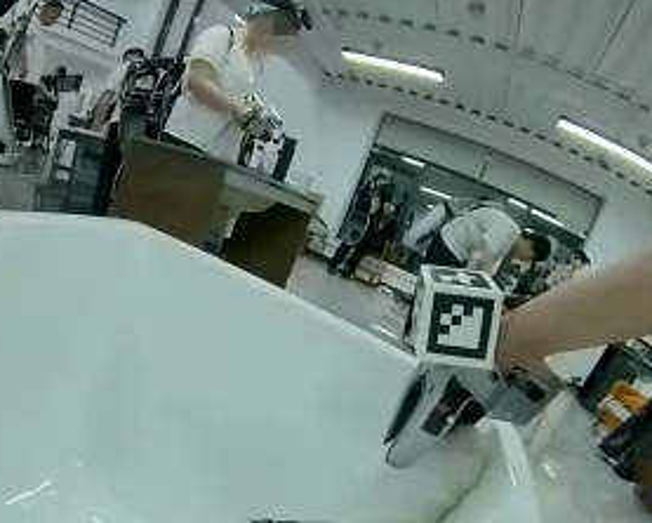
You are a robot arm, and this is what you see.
**Question:** How far apart are the spot at <278, 474> and the spot at <116, 479> in real space, point to point?
A. 668 millimeters
B. 305 millimeters
C. 451 millimeters
D. 989 millimeters
**Answer:** B. 305 millimeters

**Question:** Give me the depth of the spot at <278, 474>.
A. 295 millimeters
B. 201 millimeters
C. 435 millimeters
**Answer:** C. 435 millimeters

**Question:** What's the z-distance of the spot at <278, 173> from the camera?
A. 1391 millimeters
B. 2167 millimeters
C. 3376 millimeters
D. 5260 millimeters
**Answer:** A. 1391 millimeters

**Question:** Camera-to-spot at <116, 479> range?
A. 311 millimeters
B. 1020 millimeters
C. 462 millimeters
D. 687 millimeters
**Answer:** C. 462 millimeters

**Question:** Okay, the spot at <293, 512> versus the spot at <431, 121>: which one's closer to the camera?
A. the spot at <293, 512>
B. the spot at <431, 121>
**Answer:** A. the spot at <293, 512>

